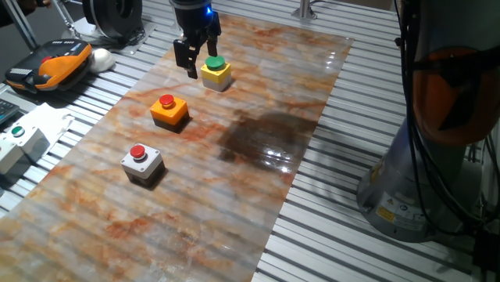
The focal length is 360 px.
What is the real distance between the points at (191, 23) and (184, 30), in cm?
2.7
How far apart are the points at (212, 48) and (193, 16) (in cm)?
14.4
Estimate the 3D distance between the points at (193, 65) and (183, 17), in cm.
10.3
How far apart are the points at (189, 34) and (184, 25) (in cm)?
1.9
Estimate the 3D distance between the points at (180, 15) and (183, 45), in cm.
5.7
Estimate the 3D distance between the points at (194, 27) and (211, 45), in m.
0.119
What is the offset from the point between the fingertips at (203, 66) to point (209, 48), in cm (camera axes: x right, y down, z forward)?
1.3, -4.3, 1.3
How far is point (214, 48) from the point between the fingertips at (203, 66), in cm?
4.9
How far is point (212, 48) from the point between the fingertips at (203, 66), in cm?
4.9
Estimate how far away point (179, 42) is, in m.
0.725
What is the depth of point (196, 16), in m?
0.709
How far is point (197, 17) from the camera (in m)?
0.710
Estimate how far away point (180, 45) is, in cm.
72.7
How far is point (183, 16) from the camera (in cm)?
71.1
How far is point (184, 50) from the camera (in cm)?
72.9
